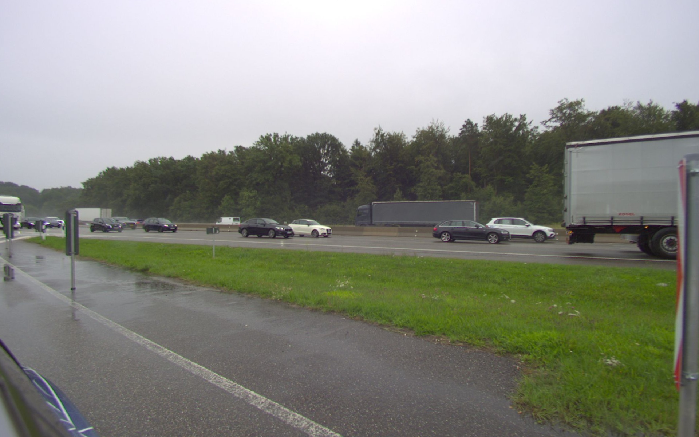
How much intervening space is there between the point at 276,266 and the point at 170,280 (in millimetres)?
3344

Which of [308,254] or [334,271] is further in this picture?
[308,254]

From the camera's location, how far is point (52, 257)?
50.1 ft

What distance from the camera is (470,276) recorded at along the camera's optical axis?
8.99 m

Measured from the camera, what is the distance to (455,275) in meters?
9.12

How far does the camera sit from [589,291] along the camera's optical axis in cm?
736

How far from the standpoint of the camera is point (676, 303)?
6.53 m

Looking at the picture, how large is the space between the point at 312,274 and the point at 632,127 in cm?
8734

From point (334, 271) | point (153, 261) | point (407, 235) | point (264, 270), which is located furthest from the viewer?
point (407, 235)

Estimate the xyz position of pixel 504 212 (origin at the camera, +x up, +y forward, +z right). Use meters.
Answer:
(0.88, 68.53, 30.28)

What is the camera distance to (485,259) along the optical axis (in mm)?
10545

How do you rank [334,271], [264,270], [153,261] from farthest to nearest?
[153,261] → [264,270] → [334,271]

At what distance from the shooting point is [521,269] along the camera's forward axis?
925 cm

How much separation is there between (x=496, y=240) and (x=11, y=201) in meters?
53.5

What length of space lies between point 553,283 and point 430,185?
70523 millimetres

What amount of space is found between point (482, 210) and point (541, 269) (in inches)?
1396

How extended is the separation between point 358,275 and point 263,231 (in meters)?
17.6

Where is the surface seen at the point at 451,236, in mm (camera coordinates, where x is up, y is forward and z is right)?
(-1179, 22631, 6702)

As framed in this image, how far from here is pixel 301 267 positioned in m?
11.4

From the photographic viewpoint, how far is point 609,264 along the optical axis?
29.8 ft

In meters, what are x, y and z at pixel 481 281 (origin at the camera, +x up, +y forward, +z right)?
(-1.47, 8.61, 3.25)

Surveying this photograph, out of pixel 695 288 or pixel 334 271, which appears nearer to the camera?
pixel 695 288

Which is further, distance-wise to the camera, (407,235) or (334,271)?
(407,235)
